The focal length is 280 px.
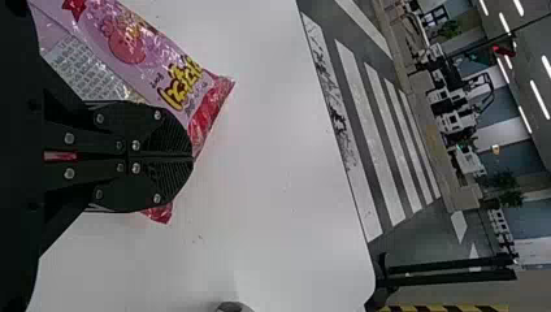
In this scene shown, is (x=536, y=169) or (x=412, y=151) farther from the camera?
(x=536, y=169)

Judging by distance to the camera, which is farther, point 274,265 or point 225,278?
point 274,265

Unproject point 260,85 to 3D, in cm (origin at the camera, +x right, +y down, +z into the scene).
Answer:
(-3.1, -11.1, 45.1)

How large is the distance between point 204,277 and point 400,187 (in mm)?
3673

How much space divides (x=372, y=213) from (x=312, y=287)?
2.389 meters

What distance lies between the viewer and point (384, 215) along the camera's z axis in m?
2.816

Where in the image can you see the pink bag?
(139, 50)

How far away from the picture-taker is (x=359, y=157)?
279.1cm

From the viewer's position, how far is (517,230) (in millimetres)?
12194

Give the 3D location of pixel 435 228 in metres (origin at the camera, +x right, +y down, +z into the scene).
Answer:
(2.450, 1.154, 4.406)

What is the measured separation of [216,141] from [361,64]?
4041mm

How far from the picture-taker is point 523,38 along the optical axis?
295.15 inches

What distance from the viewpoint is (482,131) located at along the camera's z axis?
13.044m

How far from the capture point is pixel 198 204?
11.41 inches

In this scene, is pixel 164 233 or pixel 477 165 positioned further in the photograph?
pixel 477 165

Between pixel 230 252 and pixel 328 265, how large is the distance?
0.197m

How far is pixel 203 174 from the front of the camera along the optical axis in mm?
308

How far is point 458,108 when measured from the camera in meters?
8.242
